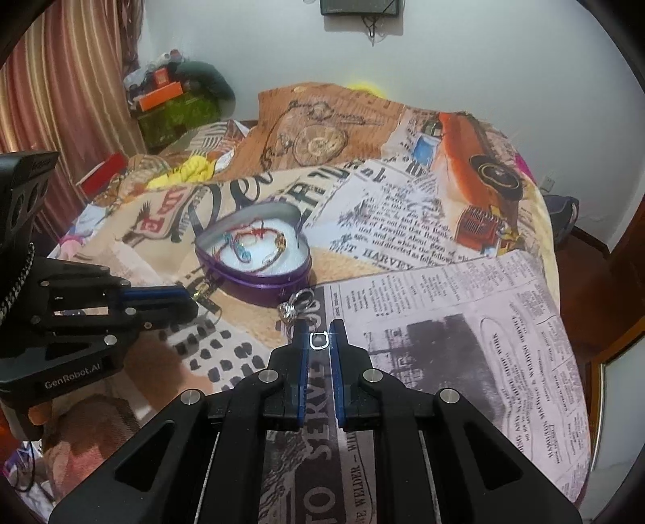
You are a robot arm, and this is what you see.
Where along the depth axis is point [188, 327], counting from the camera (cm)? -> 16.9 centimetres
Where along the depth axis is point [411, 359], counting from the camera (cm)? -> 15.2 centimetres
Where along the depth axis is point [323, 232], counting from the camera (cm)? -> 25.2 centimetres
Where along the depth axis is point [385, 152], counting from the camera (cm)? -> 40.6 centimetres
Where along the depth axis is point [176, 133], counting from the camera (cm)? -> 119.7 centimetres
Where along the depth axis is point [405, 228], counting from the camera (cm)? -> 24.2 centimetres
